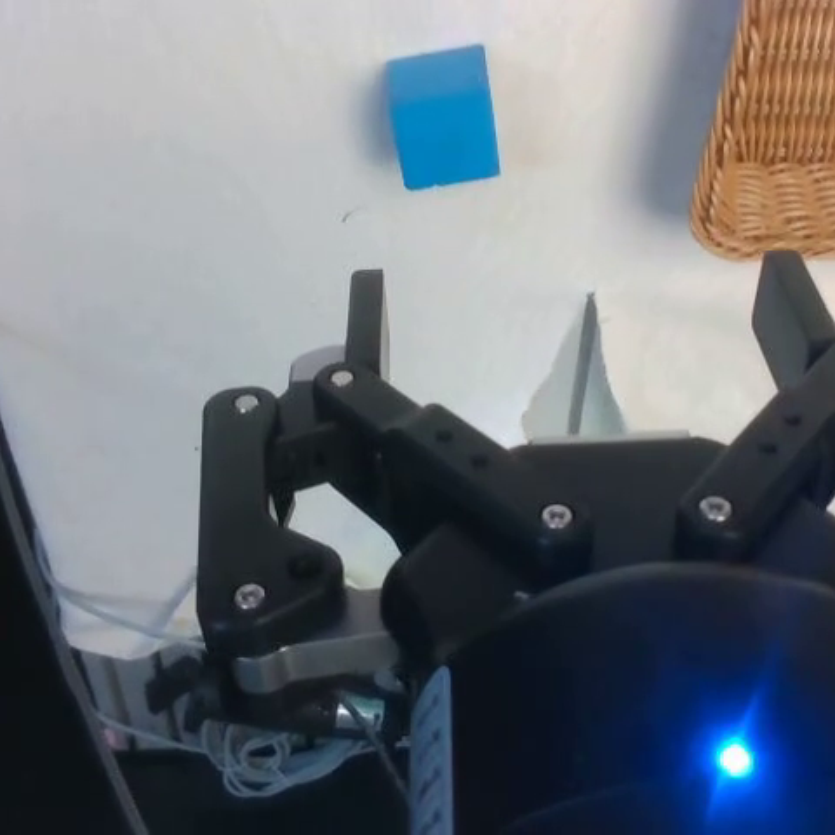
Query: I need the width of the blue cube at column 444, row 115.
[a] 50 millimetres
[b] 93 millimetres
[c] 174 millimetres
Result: [a]
